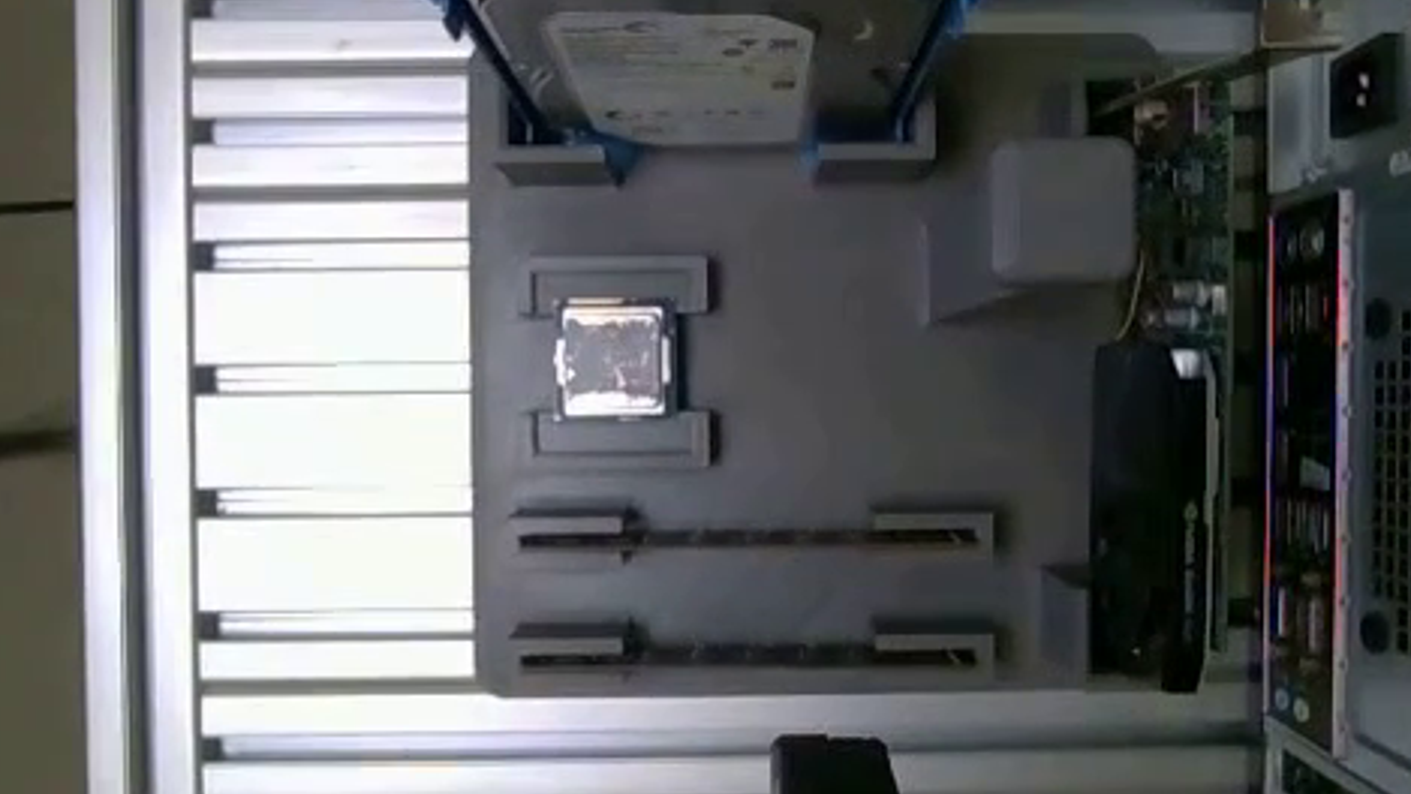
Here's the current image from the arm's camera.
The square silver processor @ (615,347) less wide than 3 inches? yes
